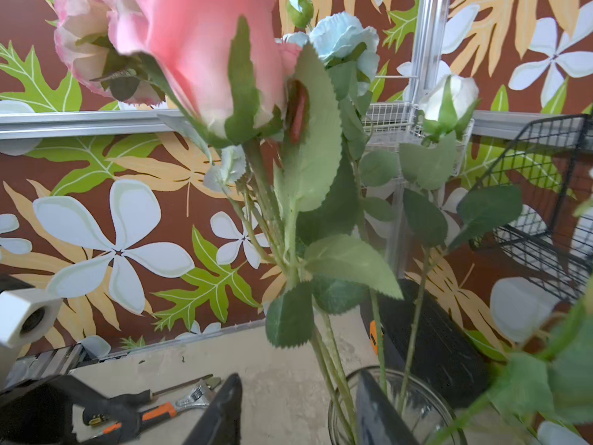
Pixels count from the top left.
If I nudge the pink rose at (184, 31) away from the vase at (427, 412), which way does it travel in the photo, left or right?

left

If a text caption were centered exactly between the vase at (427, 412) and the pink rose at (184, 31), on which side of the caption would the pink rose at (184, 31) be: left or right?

left

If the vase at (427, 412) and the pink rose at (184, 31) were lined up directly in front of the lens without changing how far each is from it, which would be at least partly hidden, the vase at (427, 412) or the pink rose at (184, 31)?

the vase

